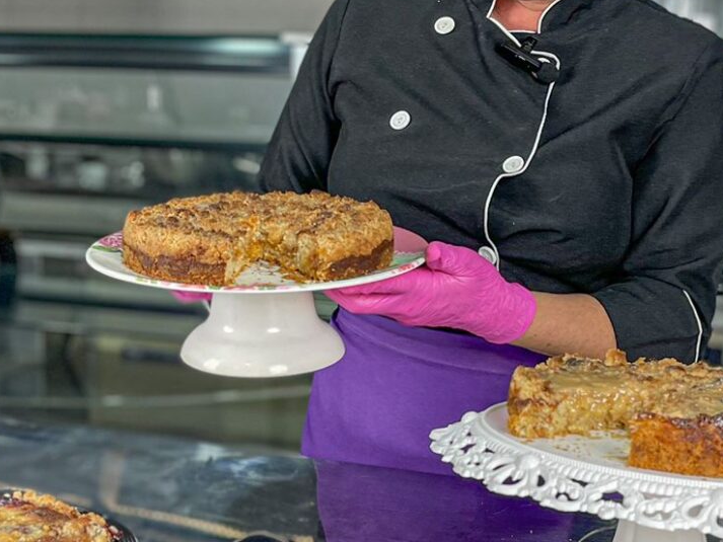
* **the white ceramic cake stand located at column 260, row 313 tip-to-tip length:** 1.0 ft
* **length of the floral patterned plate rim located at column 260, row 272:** 0.9 ft
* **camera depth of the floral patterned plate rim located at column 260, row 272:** 5.2 ft
